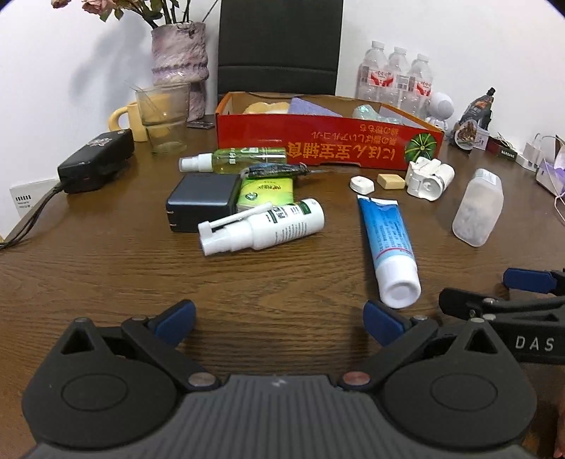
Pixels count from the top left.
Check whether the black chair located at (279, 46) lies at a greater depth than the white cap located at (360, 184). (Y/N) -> Y
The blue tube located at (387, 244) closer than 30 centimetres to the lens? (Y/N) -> Y
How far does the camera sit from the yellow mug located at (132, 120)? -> I'd say 40.9 centimetres.
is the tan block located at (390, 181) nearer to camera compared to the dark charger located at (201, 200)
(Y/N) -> N
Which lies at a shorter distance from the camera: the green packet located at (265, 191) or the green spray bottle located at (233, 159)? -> Looks like the green packet.
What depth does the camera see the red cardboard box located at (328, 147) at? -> 32.2 centimetres, roughly.
